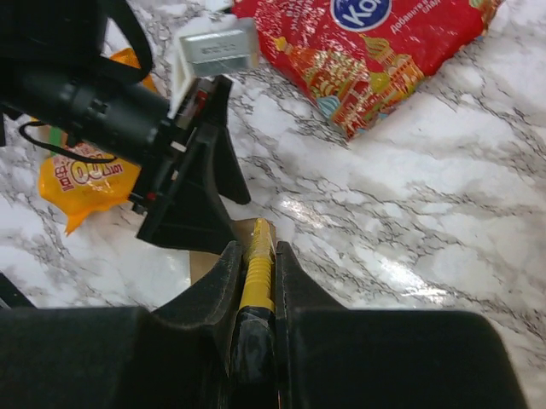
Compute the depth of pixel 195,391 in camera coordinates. ~5.9 cm
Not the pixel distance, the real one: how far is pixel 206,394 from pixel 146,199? ~20.6 cm
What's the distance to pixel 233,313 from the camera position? ~9.0 cm
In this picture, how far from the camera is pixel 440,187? ~35.0 cm
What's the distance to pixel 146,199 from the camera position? ~24.9 cm
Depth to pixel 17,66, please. ~20.6 cm
